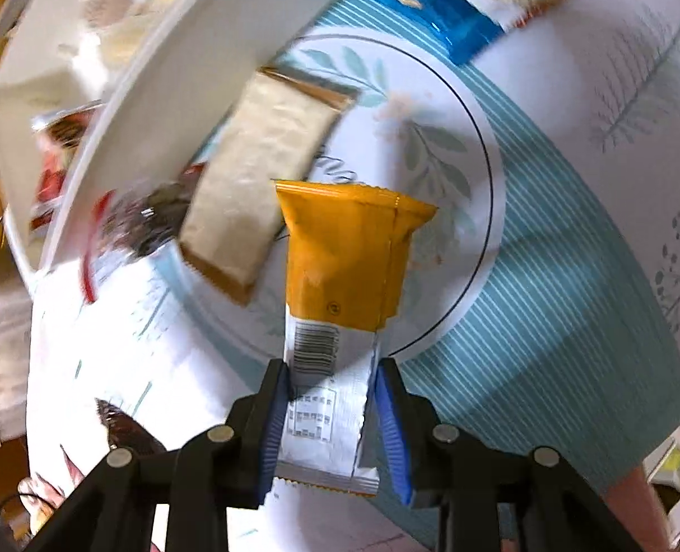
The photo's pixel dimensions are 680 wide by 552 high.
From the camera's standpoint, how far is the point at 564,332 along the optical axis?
0.457 feet

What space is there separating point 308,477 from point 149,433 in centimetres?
20.0

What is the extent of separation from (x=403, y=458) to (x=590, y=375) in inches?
5.24

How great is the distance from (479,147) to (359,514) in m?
0.231

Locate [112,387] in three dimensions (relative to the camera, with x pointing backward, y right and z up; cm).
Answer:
(-24.9, -20.5, -10.1)

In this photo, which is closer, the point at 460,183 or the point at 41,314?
the point at 460,183

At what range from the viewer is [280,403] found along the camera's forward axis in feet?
0.331

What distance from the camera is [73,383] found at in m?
0.275

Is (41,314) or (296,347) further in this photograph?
(41,314)

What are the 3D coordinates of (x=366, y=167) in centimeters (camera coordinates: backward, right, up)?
(-15.2, 1.2, 5.0)

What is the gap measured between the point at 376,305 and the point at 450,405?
0.098 metres

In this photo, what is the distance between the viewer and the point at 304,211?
0.312 feet

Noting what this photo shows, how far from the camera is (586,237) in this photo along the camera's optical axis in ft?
0.424

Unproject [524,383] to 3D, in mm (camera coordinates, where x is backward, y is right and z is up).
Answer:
(-150, 94, -54)

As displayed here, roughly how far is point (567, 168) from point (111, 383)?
36.3 centimetres

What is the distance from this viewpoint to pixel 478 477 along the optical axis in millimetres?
58

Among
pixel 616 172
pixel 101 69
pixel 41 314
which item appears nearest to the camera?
pixel 616 172

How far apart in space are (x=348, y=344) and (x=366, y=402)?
2.3 centimetres

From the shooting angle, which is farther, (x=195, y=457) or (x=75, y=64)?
(x=75, y=64)

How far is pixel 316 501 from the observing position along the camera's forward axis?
0.200 metres

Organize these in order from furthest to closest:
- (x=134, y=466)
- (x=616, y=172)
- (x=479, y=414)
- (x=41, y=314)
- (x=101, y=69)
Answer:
1. (x=41, y=314)
2. (x=101, y=69)
3. (x=479, y=414)
4. (x=616, y=172)
5. (x=134, y=466)

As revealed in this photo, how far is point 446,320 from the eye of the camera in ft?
0.513

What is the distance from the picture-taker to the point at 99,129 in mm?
86
